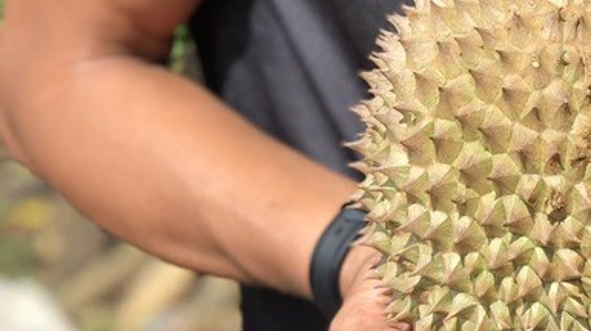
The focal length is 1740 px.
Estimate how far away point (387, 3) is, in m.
0.816
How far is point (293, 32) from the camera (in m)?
0.844
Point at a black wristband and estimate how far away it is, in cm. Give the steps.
Location: (333, 258)
Edge pixels: (320, 308), (349, 206)
Size in pixels = √((349 - 320)² + (308 - 206)²) = 106 px
Physical size ≈ 4.9 cm
Distance from the camera = focal length · physical size / size in pixels = 1740 · 4.9 / 106 = 80.4 cm
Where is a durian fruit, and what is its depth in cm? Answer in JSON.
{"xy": [551, 163], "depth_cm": 71.7}
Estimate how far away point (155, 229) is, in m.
0.843
